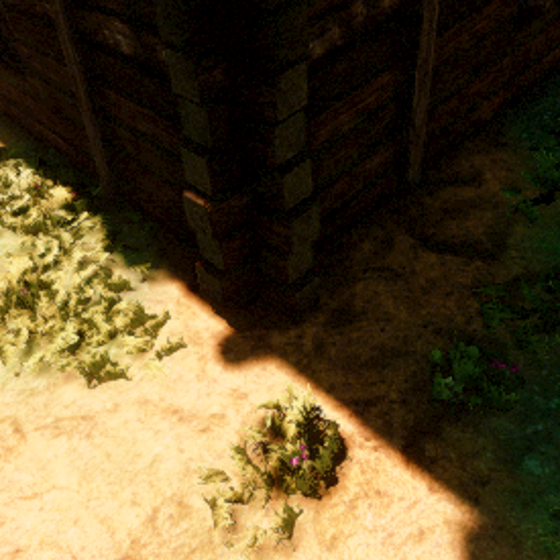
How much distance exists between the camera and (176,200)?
18.5 feet

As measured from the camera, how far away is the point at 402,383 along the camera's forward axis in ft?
16.2

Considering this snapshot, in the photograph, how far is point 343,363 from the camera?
5077mm

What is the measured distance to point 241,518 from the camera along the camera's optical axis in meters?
4.28

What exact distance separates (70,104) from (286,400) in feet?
11.8

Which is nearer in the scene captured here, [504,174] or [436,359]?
[436,359]

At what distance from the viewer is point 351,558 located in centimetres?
413

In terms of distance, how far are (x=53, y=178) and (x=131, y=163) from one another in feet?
4.65

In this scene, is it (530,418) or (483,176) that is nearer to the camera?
(530,418)

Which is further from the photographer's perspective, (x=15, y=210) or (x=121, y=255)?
(x=15, y=210)

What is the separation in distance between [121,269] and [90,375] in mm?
1184

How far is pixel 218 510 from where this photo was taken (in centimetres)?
426

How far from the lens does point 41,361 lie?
16.6 feet

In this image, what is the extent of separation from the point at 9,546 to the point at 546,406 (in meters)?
3.64

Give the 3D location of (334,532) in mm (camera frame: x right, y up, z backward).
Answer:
(288, -1505, -4234)

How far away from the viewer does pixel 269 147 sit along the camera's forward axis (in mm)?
4246

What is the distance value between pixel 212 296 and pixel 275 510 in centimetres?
169

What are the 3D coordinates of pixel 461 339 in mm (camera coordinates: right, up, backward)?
(1279, -407, -5210)

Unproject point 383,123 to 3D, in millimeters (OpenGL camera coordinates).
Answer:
(825, 1323, -5580)

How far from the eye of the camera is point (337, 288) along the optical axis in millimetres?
5593

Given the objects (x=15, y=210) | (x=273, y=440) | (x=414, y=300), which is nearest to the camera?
(x=273, y=440)

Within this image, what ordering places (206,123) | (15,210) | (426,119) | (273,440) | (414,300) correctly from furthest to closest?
(15,210) → (426,119) → (414,300) → (273,440) → (206,123)

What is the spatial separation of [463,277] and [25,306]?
3.69m
